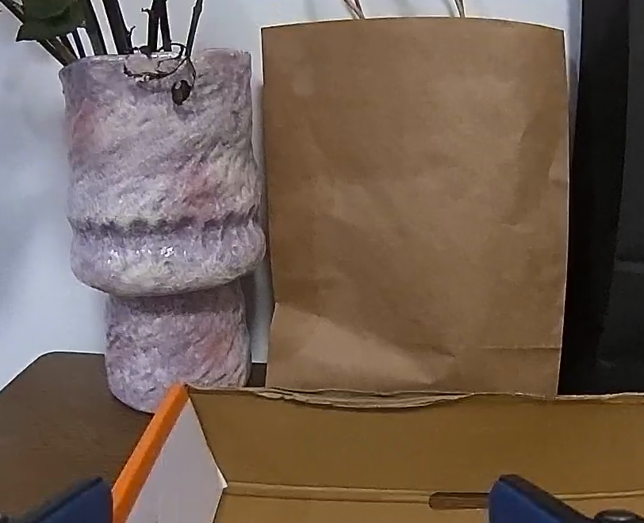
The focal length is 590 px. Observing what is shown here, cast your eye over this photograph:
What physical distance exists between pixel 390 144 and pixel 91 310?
0.993ft

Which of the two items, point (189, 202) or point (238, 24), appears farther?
point (238, 24)

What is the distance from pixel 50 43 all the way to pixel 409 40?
22.6cm

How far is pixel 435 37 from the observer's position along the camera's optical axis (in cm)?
35.5

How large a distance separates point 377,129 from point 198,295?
0.157 m

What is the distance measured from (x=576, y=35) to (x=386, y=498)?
1.131 feet

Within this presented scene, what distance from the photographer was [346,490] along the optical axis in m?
0.304

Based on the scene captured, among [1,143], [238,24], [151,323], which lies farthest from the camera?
[1,143]

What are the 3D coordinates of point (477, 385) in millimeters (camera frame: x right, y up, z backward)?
(104, -81, -380)

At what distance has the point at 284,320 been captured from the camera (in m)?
0.419

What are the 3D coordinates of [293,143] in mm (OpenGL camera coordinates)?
(-18, 80, -393)

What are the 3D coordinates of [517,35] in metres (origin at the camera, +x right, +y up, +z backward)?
(0.125, 0.148, -0.348)

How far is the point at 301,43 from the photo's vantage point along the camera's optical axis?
38.0cm

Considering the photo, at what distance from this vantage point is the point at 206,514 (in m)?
0.274

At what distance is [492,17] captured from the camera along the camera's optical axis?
1.290 feet

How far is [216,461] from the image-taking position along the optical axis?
0.302 m

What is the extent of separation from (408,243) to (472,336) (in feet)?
0.244

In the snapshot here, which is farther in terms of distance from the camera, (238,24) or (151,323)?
(238,24)

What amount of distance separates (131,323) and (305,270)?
0.406 ft

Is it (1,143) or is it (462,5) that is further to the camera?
(1,143)

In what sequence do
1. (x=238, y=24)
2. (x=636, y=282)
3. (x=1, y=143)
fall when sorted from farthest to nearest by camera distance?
(x=1, y=143) → (x=238, y=24) → (x=636, y=282)

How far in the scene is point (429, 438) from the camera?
0.292 metres

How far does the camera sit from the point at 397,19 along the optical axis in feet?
1.177
